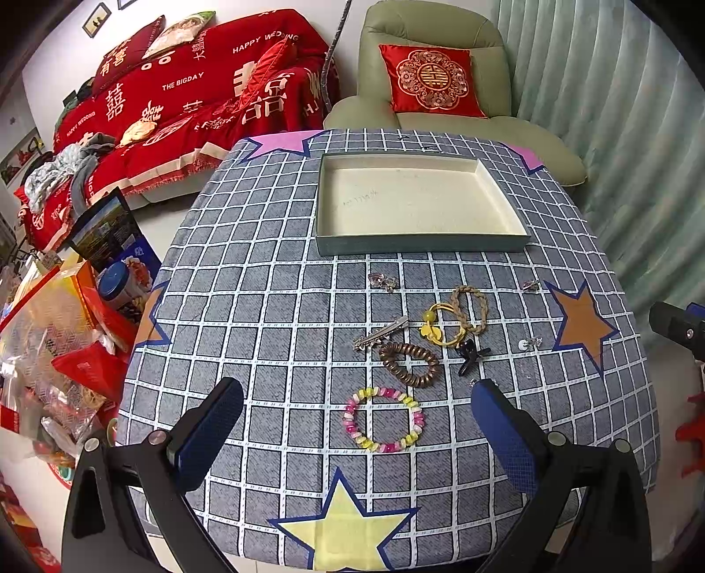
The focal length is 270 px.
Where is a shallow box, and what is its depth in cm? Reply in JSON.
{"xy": [407, 202], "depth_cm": 39.8}
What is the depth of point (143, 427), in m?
0.214
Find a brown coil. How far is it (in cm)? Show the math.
Location: (387, 353)
Edges: (388, 343), (432, 380)
Span in pixels = √((432 − 388)² + (380 − 343)²) = 57 px
Actual span ≈ 5.7 cm
Distance = focal length × actual span / span in pixels = 270 × 5.7 / 57 = 27.0 cm
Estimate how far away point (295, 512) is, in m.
0.186
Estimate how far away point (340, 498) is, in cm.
19.5
